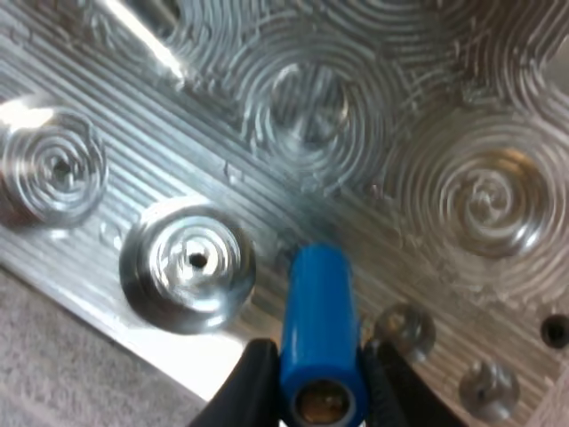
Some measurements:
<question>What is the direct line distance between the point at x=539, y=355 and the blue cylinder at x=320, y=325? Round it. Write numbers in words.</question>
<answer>eight centimetres</answer>
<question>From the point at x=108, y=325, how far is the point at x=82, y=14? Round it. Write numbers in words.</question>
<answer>nine centimetres</answer>
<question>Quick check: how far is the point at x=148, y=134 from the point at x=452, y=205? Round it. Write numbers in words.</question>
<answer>nine centimetres</answer>
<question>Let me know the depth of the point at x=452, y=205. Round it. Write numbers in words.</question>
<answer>sixteen centimetres</answer>
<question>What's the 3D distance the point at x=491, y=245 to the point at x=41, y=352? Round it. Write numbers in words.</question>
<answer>seventeen centimetres</answer>
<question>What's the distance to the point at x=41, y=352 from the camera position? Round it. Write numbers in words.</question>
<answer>twenty-one centimetres</answer>
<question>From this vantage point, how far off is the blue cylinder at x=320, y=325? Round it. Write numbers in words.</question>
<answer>twelve centimetres</answer>
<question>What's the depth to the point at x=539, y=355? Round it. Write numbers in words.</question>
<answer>sixteen centimetres</answer>
